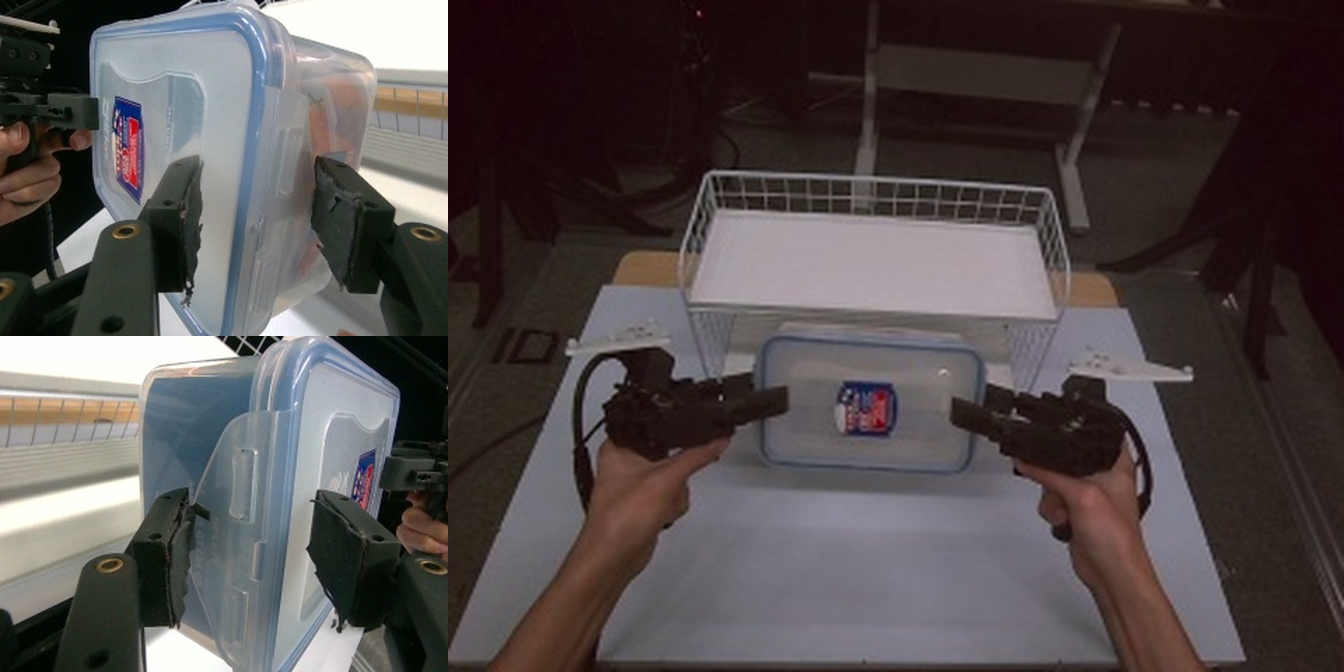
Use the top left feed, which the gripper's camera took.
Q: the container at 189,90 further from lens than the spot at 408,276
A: yep
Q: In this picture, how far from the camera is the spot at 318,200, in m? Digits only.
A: 0.100
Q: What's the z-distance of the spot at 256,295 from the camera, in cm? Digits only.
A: 10.0
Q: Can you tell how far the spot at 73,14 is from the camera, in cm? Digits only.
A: 99.0
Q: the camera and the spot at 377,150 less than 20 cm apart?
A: nope
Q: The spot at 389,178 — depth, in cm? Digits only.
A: 34.3
